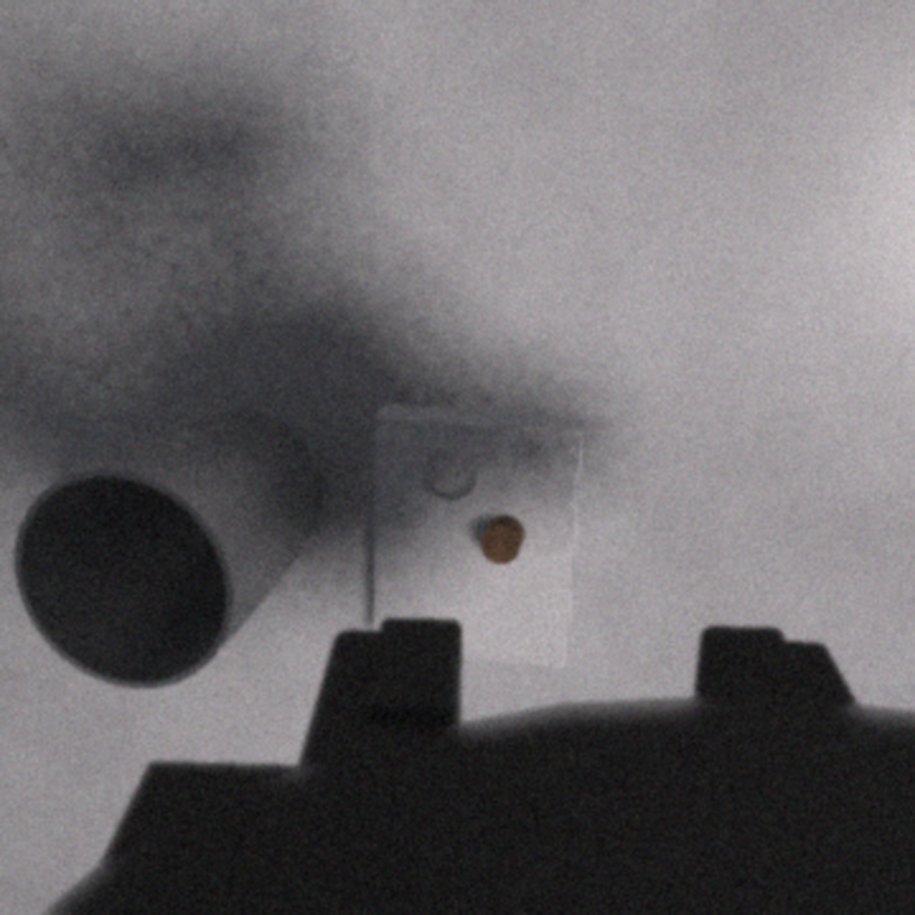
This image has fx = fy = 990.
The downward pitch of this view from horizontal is 71°.
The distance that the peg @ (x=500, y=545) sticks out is 9 mm.
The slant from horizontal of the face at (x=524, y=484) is 0°.
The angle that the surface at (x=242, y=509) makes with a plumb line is 1°.
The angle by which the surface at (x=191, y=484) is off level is 90°.
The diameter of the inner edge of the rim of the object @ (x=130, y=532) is 46 mm.
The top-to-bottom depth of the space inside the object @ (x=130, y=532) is 63 mm.
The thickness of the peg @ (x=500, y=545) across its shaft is 10 mm.
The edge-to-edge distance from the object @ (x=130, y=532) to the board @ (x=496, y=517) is 16 mm.
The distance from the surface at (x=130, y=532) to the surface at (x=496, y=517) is 93 mm.
